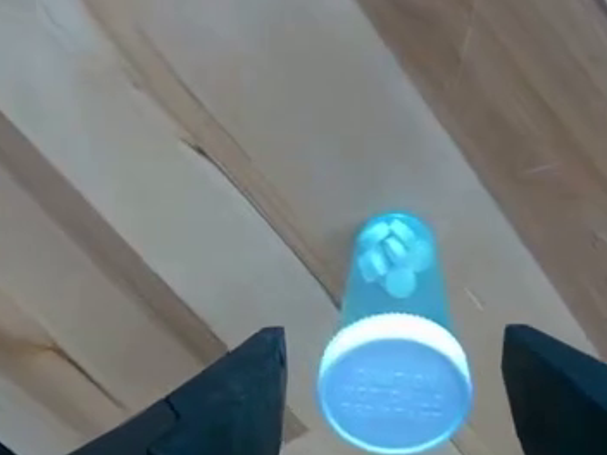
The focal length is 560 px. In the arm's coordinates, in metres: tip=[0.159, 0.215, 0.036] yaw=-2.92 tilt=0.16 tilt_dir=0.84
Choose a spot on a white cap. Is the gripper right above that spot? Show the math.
White cap: pixel (395, 390)
Going straight down, the gripper lands at: (405, 347)
Error right in the image ≈ -0.001 m
Error up in the image ≈ 0.004 m
Image right, in the arm's axes = (cos(yaw), sin(yaw)) = (cos(-2.92), sin(-2.92)) = (-0.976, -0.220)
Image up, in the arm's axes = (-sin(yaw), cos(yaw)) = (0.220, -0.976)
Move = error right × image right + error up × image up = -0.001 × (-0.976, -0.220) + 0.004 × (0.220, -0.976) = (0.002, -0.004) m
New position = tip + move = (0.159, 0.215) + (0.002, -0.004) = (0.161, 0.211) m
Length of the move = √(0.002² + (-0.004)²) = 0.004 m
Lined up (within 0.02 m)? 0.004 < 0.02, so yes
